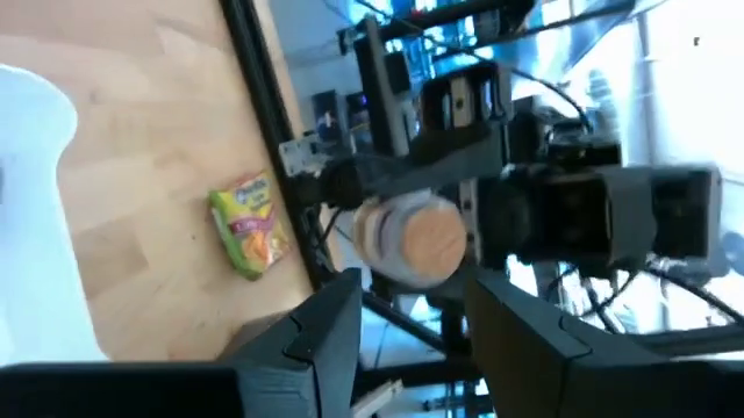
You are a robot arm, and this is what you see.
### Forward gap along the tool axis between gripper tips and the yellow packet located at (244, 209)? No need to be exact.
0.30 meters

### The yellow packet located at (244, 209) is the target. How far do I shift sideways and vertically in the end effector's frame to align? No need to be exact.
left by 0.16 meters, then down by 0.09 meters

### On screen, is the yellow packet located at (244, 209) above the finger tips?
yes

